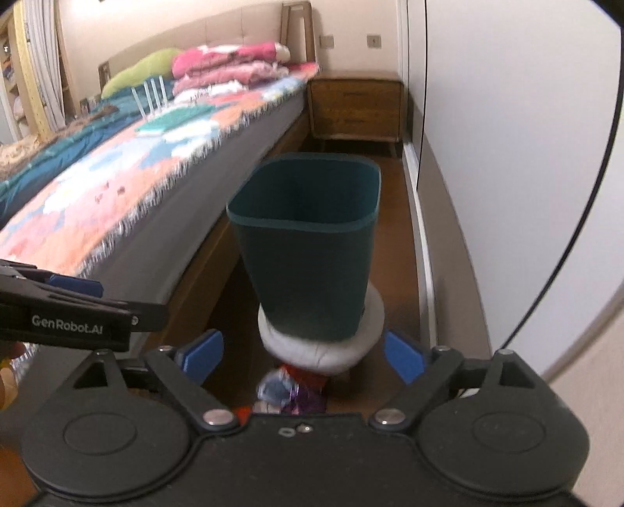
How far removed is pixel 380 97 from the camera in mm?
1179

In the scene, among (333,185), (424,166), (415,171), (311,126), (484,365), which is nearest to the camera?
(484,365)

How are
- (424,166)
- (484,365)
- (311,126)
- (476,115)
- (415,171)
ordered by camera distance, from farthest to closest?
(311,126) → (415,171) → (424,166) → (476,115) → (484,365)

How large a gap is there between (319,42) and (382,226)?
1199 millimetres

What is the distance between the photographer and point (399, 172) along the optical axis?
1.296 meters

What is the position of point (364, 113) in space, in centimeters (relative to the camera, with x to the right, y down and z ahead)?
(28.9, -73.8, 125.4)

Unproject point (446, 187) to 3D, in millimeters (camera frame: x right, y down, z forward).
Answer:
(324, -178, 587)

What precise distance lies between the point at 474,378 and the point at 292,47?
1.770 metres

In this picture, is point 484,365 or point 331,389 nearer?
point 484,365

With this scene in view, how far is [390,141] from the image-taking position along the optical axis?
4.354 feet

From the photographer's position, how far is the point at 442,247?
1.979 feet

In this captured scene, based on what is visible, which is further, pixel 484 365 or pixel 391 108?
pixel 391 108

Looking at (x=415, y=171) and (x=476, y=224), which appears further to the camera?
(x=415, y=171)

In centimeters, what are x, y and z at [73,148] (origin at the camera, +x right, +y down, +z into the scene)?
(-81.1, -40.7, 70.9)

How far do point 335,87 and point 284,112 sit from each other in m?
0.388

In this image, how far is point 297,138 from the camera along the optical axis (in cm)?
118.7

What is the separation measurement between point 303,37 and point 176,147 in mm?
1254

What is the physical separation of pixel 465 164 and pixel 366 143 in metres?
1.141

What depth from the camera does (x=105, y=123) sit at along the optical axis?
33.38 inches

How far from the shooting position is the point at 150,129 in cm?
70.9

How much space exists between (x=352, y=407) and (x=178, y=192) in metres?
0.594

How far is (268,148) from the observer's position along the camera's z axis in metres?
0.937

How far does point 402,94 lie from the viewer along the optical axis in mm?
1143
